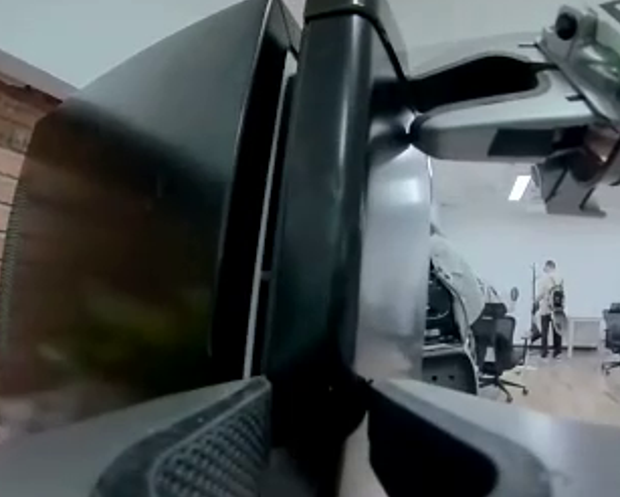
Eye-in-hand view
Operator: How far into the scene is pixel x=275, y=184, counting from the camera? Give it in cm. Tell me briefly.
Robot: Roughly 13.7 centimeters from the viewpoint.
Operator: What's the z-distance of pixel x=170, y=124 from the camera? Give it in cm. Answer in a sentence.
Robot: I'd estimate 13.7 centimeters.
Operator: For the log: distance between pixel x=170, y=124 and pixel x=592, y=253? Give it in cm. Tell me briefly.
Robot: Around 600.2 centimeters, point to point.
